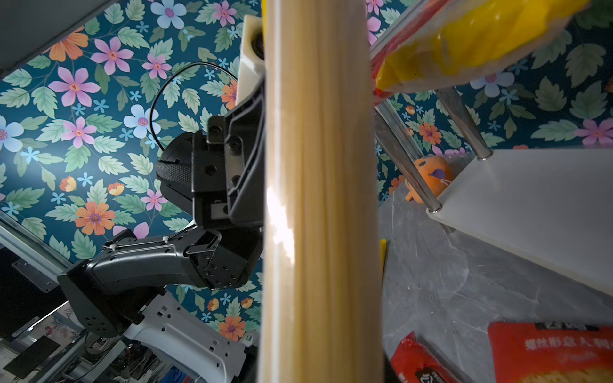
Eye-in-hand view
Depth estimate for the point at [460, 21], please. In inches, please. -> 3
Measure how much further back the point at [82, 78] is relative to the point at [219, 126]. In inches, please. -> 18
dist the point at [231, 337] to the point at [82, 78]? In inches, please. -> 33
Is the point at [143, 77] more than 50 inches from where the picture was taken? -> no
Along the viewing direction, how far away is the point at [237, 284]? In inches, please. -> 10
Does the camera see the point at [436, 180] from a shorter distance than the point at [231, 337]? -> yes
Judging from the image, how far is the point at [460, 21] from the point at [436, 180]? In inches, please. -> 20
